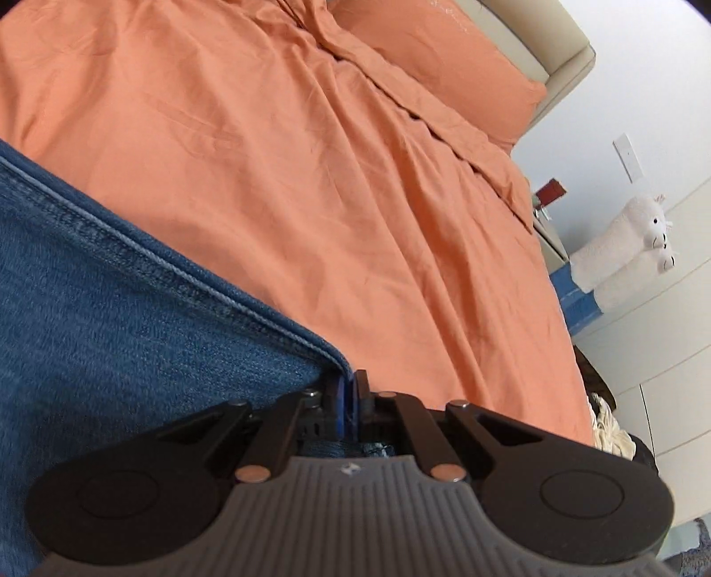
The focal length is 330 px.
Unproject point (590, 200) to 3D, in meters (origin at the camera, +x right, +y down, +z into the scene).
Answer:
(1.152, -0.479, 1.249)

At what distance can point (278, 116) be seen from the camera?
273 mm

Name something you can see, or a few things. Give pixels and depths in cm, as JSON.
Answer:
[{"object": "orange bedspread", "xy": [311, 200], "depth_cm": 24.2}, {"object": "pillow", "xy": [445, 58], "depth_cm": 58.9}]

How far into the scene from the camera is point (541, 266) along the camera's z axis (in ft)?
2.027

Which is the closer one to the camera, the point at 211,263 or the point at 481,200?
the point at 211,263

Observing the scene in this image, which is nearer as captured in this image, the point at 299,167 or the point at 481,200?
the point at 299,167

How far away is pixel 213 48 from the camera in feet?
0.866

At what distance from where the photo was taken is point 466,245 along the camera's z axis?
11.98 inches

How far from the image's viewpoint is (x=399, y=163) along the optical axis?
35.5cm

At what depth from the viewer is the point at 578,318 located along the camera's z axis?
53.23 inches

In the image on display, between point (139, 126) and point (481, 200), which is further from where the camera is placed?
point (481, 200)

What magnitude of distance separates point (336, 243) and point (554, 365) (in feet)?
1.115

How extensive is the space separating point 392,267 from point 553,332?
0.351 meters

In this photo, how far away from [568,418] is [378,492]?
16.03 inches

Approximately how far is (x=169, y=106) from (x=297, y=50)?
272 millimetres

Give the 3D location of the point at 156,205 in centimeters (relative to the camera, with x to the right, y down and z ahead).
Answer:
(-11.6, -5.5, 16.4)

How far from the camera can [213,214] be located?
0.184 meters

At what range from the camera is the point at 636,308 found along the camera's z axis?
1287mm
